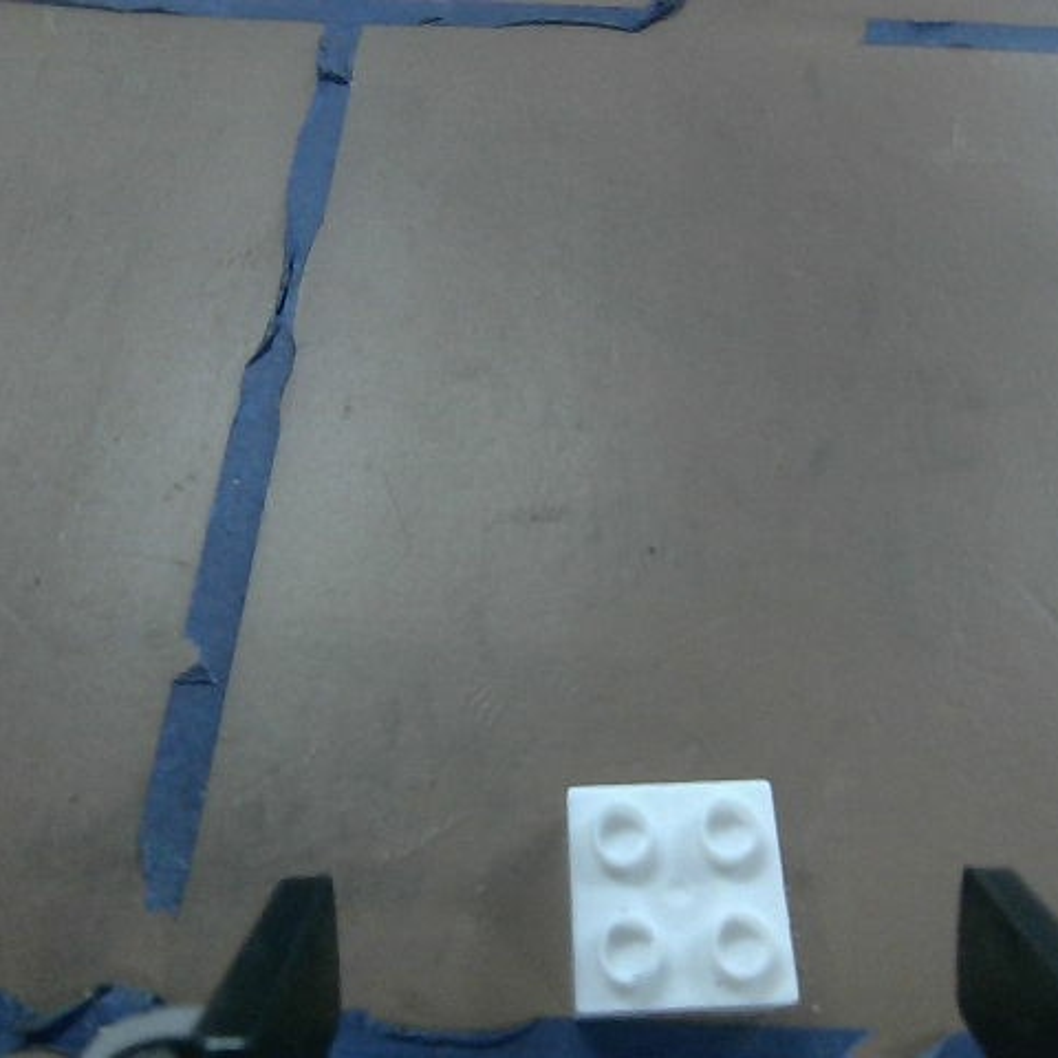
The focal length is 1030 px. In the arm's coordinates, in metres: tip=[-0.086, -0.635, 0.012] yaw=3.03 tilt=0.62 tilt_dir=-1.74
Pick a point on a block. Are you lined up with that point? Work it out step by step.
Block: pixel (682, 931)
Spot straight below the gripper: (641, 898)
Offset right in the picture ≈ 0.005 m
Offset up in the picture ≈ -0.007 m
Picture right, in the arm's axes = (cos(yaw), sin(yaw)) = (cos(3.03), sin(3.03)) = (-0.994, 0.111)
Picture up, in the arm's axes = (-sin(yaw), cos(yaw)) = (-0.111, -0.994)
Move = offset right × picture right + offset up × picture up = 0.005 × (-0.994, 0.111) + (-0.007) × (-0.111, -0.994) = (-0.004, 0.008) m
Target = tip + move = (-0.086, -0.635) + (-0.004, 0.008) = (-0.090, -0.627) m
Length of the move = √((-0.004)² + 0.008²) = 0.009 m
Lined up (within 0.02 m)? 0.009 < 0.02, so yes
